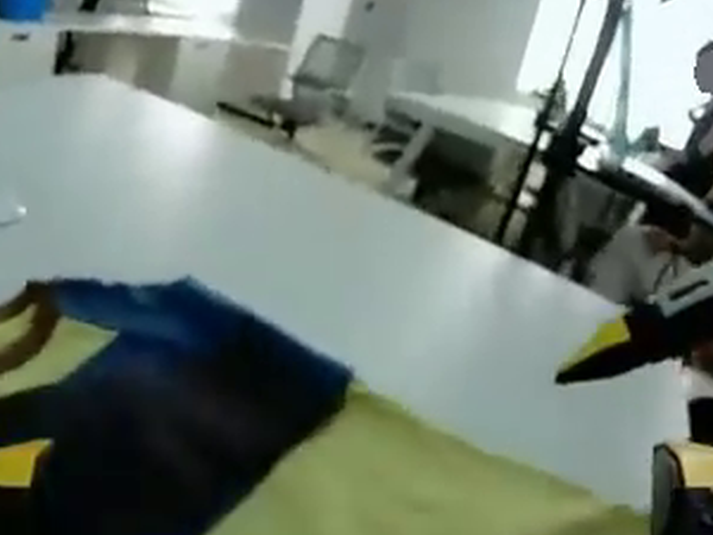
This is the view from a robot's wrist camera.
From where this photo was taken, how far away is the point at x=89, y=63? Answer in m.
approx. 2.662 metres

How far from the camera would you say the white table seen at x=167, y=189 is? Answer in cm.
approx. 51.4 centimetres

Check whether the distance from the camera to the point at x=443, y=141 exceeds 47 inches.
yes

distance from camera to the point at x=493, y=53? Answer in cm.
approx. 407.5 centimetres

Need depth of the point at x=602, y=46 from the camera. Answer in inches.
approx. 27.4 inches

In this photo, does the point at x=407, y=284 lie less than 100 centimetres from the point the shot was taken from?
yes

